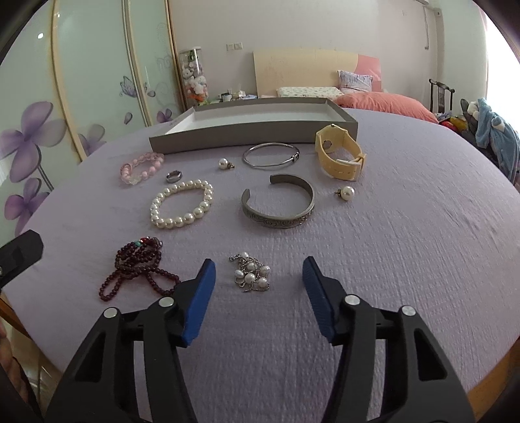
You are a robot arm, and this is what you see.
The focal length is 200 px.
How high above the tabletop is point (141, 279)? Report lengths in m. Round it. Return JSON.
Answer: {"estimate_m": 0.00}
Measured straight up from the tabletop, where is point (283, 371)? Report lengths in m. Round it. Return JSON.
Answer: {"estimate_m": 0.00}
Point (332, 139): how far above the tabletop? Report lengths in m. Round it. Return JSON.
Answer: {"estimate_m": 0.02}
